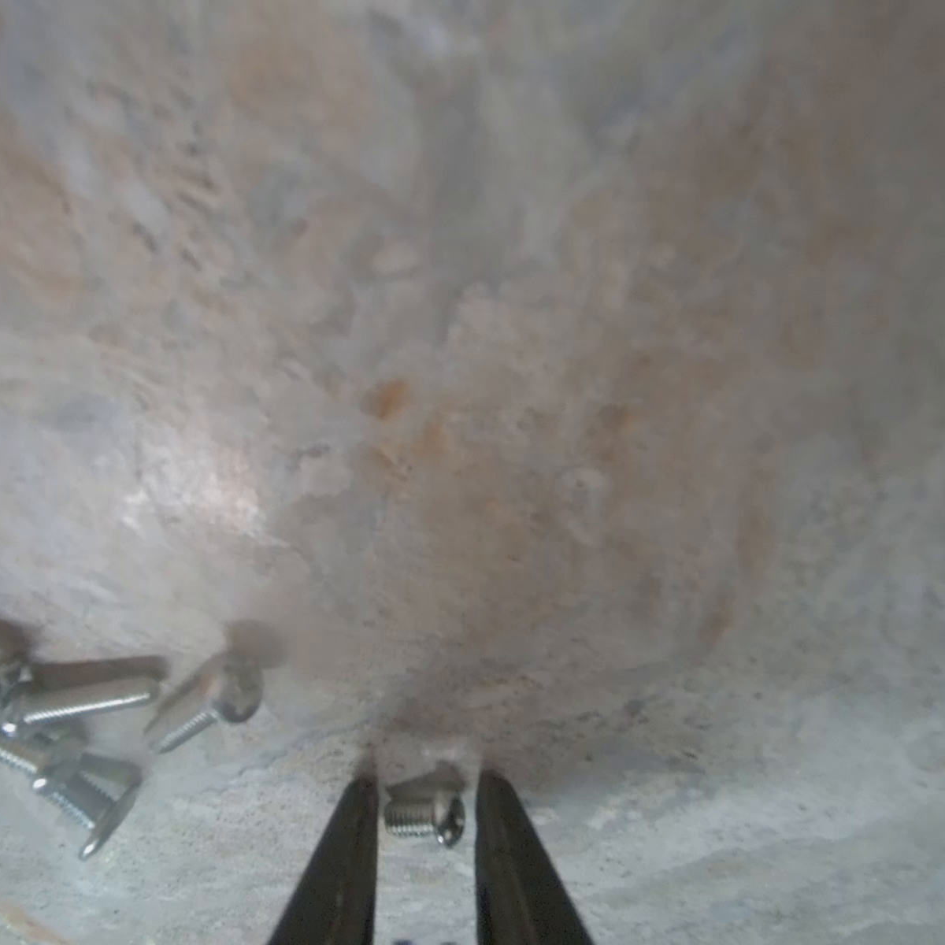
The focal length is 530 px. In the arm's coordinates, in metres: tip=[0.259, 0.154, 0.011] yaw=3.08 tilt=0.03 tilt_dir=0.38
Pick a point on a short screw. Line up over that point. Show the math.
Short screw: at (424, 815)
Where the gripper would land: (429, 802)
Error right in the picture ≈ -0.001 m
Error up in the picture ≈ -0.001 m
Picture right, in the arm's axes = (cos(yaw), sin(yaw)) = (cos(3.08), sin(3.08)) = (-0.998, 0.062)
Picture up, in the arm's axes = (-sin(yaw), cos(yaw)) = (-0.062, -0.998)
Move = error right × picture right + error up × picture up = -0.001 × (-0.998, 0.062) + (-0.001) × (-0.062, -0.998) = (0.001, 0.001) m
Goal = tip + move = (0.259, 0.154) + (0.001, 0.001) = (0.260, 0.155) m
Length of the move = √(0.001² + 0.001²) = 0.001 m
Lined up already (within 0.02 m)? 0.001 < 0.02, so yes
